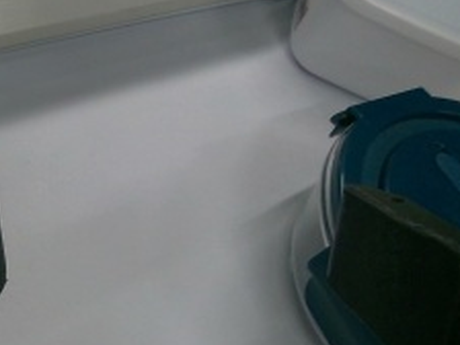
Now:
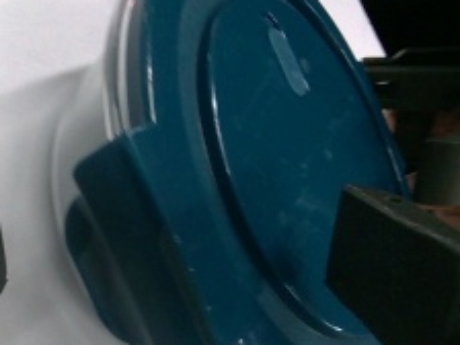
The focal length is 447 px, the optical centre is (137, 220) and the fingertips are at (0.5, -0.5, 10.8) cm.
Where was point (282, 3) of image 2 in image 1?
out of view
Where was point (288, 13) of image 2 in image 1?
out of view
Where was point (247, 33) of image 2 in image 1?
[415, 161]
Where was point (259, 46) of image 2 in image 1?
[426, 167]
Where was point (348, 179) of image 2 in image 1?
out of view
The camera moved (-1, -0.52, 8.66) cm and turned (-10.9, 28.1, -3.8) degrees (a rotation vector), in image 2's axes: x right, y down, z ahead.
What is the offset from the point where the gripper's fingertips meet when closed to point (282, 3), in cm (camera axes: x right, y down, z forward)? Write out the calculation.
Same point in image 1: out of view, so can't triangulate
Estimated depth ≈ 14.8 cm
Right of the camera = (x - centre x) · depth / focal length = (282 - 137) · 14.8 / 447 = 4.8 cm
Down from the camera = (y - centre y) · depth / focal length = (3 - 220) · 14.8 / 447 = -7.2 cm
From the fingertips = (right, down, depth) - fingertips = (4.8, -7.2, 14.8) - (0.5, -0.5, 10.8) = (4.3, -6.7, 4.0) cm
Between the fingers? no
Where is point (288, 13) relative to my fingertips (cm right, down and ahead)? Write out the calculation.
Same point in image 1: out of view, so can't triangulate
Estimated depth ≈ 15.0 cm
Right of the camera = (x - centre x) · depth / focal length = (288 - 137) · 15.0 / 447 = 5.1 cm
Down from the camera = (y - centre y) · depth / focal length = (13 - 220) · 15.0 / 447 = -6.9 cm
From the fingertips = (right, down, depth) - fingertips = (5.1, -6.9, 15.0) - (0.5, -0.5, 10.8) = (4.6, -6.4, 4.2) cm
Between the fingers? no
